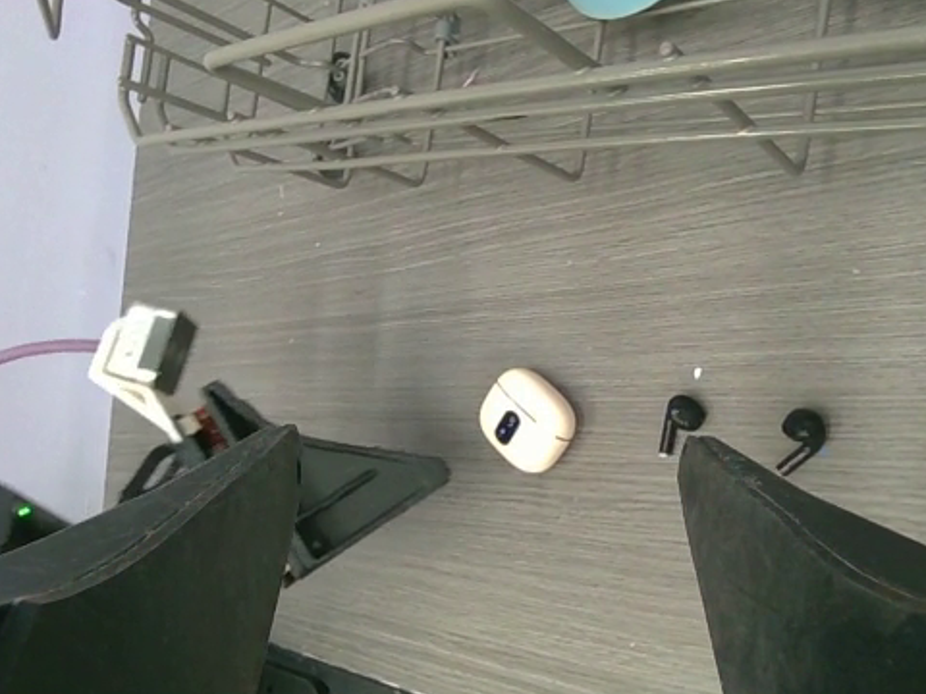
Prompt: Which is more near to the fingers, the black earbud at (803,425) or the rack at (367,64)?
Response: The black earbud

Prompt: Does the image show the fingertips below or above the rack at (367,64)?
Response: Below

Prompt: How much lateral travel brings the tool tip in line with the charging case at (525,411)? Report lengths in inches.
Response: 0.6 inches right

